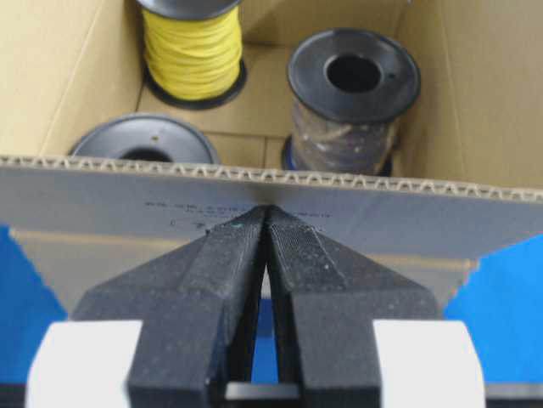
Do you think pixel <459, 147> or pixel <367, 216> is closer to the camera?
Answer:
Pixel <367, 216>.
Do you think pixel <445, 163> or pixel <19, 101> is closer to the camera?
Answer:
Pixel <19, 101>.
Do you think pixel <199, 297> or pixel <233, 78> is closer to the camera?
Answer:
Pixel <199, 297>.
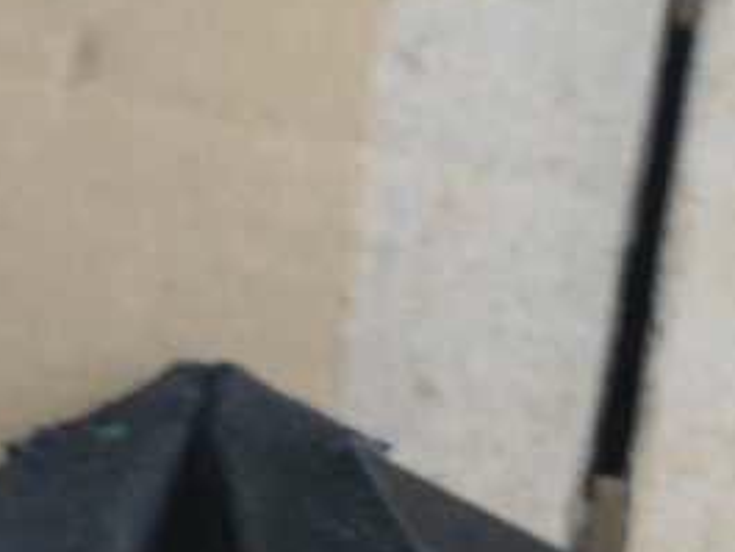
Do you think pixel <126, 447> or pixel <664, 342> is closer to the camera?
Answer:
Pixel <126, 447>.
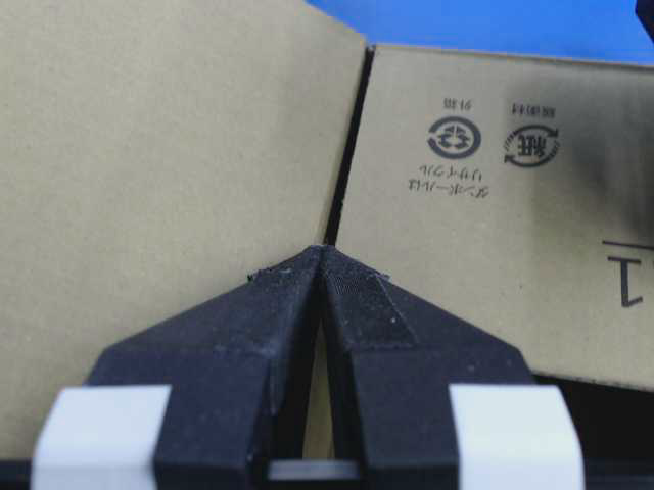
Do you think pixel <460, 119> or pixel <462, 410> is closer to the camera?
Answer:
Pixel <462, 410>.
